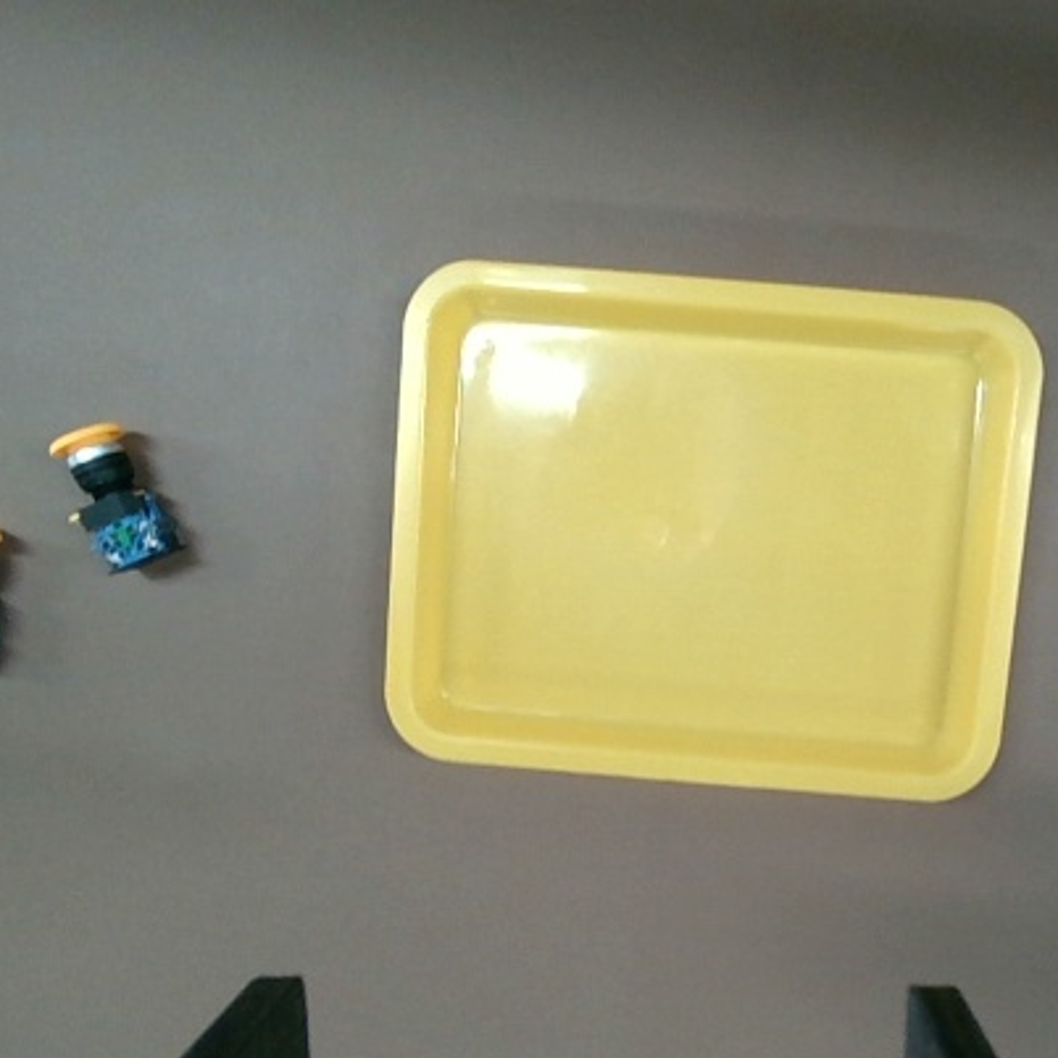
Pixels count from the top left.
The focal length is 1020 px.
[request] Based on the image, is the yellow tray located at (714, 514) less than 10 centimetres across?
[1] No
[2] Yes
[reply] 1
[request] To get to the yellow tray located at (714, 514), must the orange-yellow cap located at (106, 432) move right or left in the picture?
[1] right
[2] left
[reply] 1
